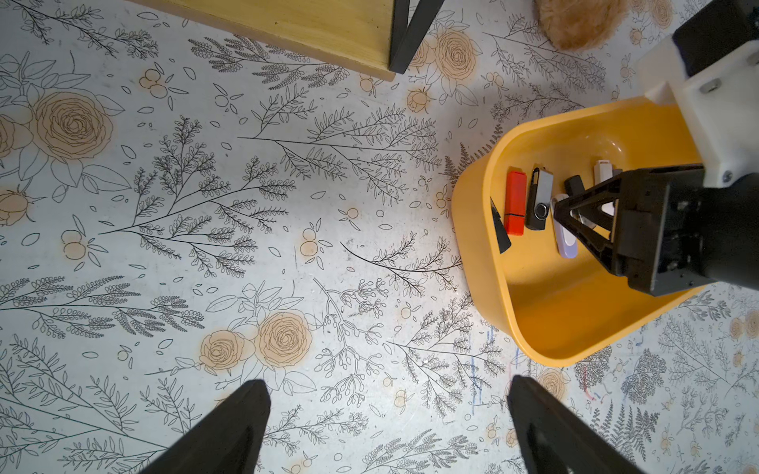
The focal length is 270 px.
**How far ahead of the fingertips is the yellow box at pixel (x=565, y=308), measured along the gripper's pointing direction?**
13.1 centimetres.

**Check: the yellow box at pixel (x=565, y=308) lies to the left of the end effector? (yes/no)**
No.

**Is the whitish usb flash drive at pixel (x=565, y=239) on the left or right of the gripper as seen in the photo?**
Right.

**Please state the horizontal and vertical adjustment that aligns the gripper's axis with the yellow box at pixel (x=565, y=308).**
16.9 centimetres to the right, 7.9 centimetres down.

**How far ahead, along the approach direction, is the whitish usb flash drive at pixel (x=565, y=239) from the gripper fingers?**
16.8 centimetres.

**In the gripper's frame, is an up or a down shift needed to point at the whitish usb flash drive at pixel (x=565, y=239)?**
Down.

